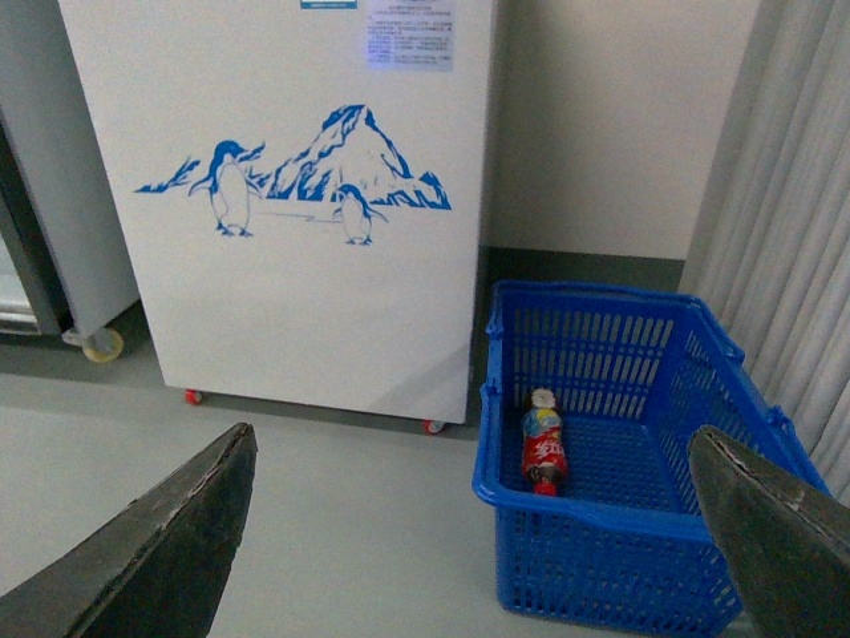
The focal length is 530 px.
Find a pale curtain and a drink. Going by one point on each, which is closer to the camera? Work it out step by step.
Pale curtain: at (797, 226), depth ≈ 68.2 cm
Drink: at (543, 443), depth ≈ 79.6 cm
Comparison: 68.2 < 79.6
Answer: pale curtain
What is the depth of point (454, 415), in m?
0.831
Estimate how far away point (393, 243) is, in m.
0.695
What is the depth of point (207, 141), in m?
0.663
